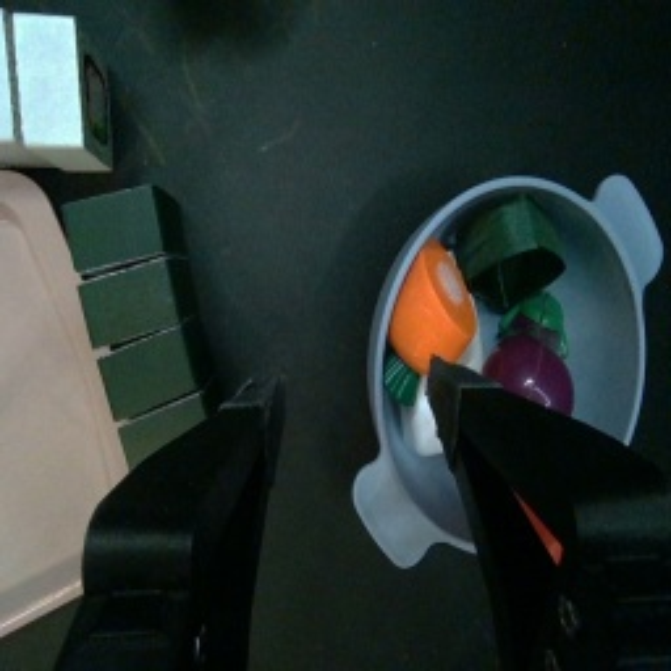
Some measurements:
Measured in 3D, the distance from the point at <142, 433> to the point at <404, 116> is 174 millimetres.
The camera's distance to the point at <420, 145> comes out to 222 millimetres.
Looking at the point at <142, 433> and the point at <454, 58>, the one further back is the point at <454, 58>.
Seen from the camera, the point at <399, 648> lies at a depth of 237 millimetres.
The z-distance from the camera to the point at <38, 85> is 156 millimetres.
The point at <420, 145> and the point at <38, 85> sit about 173 millimetres from each other.
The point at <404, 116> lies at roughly 220 millimetres from the camera.
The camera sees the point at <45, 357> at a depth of 200 millimetres.
